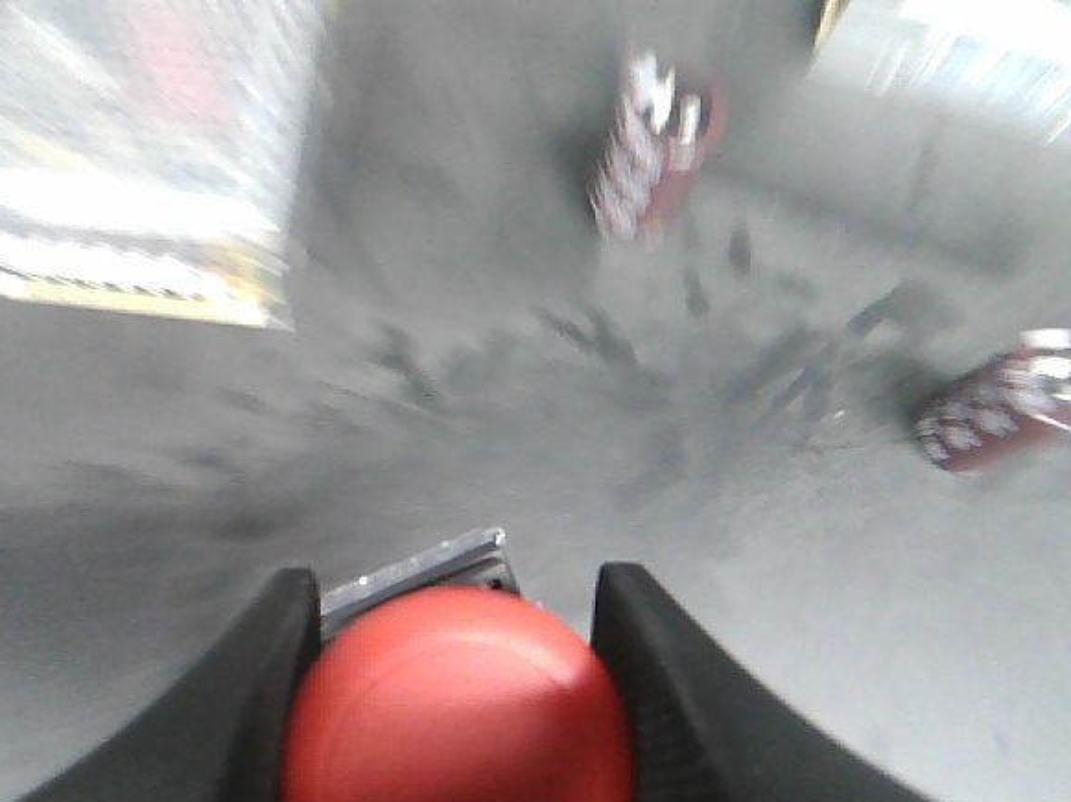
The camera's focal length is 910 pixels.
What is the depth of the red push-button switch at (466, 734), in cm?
9.6
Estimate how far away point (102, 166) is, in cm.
30.3
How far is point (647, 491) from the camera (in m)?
0.309
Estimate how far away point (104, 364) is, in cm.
31.8
